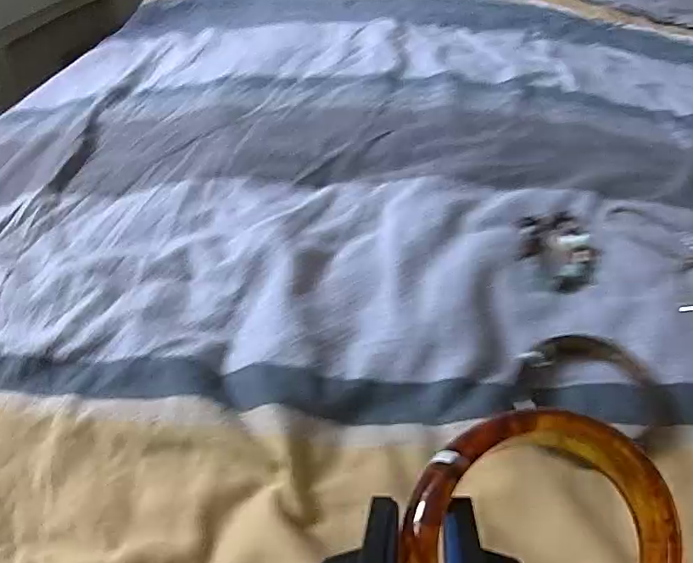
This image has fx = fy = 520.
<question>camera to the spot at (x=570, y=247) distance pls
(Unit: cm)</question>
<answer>Around 31.5 centimeters.</answer>
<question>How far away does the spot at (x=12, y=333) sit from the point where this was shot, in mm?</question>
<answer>The camera is 279 millimeters from the spot at (x=12, y=333).</answer>
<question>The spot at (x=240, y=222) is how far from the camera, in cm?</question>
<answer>Around 34.5 centimeters.</answer>
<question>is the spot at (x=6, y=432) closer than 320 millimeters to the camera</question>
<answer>Yes.</answer>
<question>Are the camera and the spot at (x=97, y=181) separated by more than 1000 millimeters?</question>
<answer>No.</answer>
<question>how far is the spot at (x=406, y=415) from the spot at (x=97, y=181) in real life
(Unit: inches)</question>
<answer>~13.8 inches</answer>
